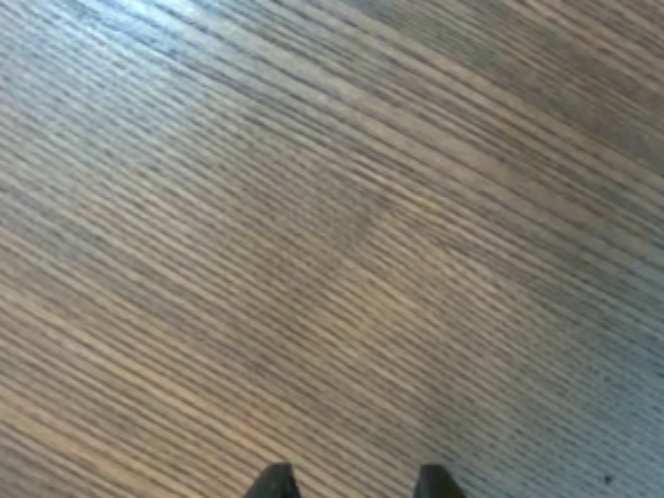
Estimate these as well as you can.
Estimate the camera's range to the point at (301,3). Approx. 15.0 centimeters
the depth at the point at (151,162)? Approx. 16.1 centimeters
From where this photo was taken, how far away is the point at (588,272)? Approx. 16.0 centimeters
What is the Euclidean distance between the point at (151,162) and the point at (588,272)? Approx. 9.9 centimeters
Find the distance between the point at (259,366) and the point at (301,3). Approx. 8.2 centimeters
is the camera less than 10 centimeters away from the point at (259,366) No
